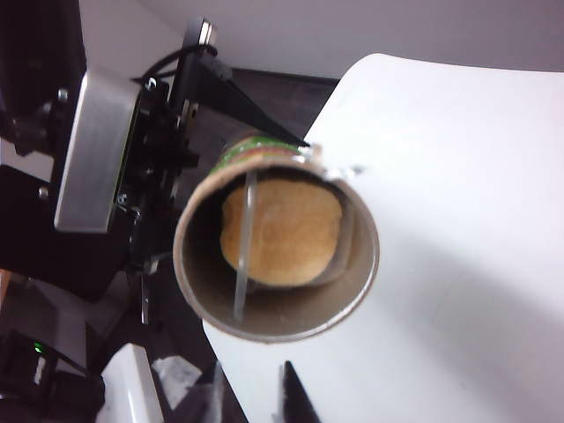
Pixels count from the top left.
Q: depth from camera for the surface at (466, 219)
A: 35.4 cm
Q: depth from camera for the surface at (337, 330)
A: 40.2 cm
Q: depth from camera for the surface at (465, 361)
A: 29.9 cm
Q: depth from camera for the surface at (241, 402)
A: 45.4 cm
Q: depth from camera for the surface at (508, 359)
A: 27.9 cm
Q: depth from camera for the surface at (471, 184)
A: 36.8 cm
